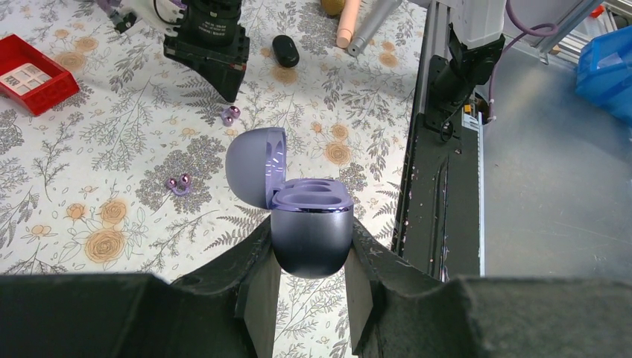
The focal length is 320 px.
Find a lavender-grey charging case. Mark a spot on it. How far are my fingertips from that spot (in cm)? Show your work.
Where the fingertips would meet: at (312, 222), depth ≈ 14.9 cm
Lavender-grey charging case: at (310, 203), depth ≈ 10.0 cm
Ahead = object depth - fingertip depth = 10.0 - 14.9 = -4.9 cm
Right of the fingertips ≈ 0.0 cm
Down from the fingertips ≈ -1.2 cm
Distance = √(ahead² + right² + down²) = √((-4.9)² + 0.0² + (-1.2)²) = 5.0 cm
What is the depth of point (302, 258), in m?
0.099
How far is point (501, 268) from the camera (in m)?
0.468
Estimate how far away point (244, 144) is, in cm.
10.1
